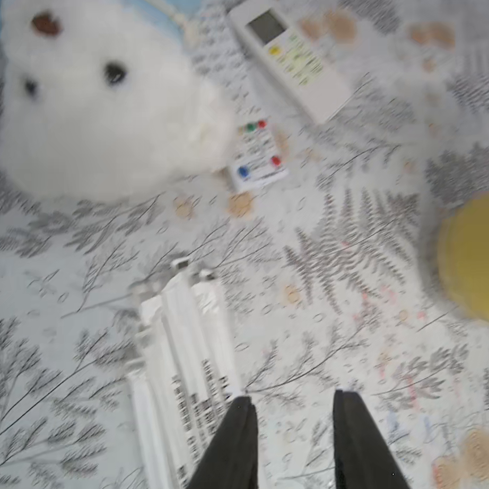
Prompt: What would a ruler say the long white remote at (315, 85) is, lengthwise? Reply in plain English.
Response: Roughly 129 mm.

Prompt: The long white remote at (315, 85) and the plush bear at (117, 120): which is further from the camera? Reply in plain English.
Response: That would be the long white remote.

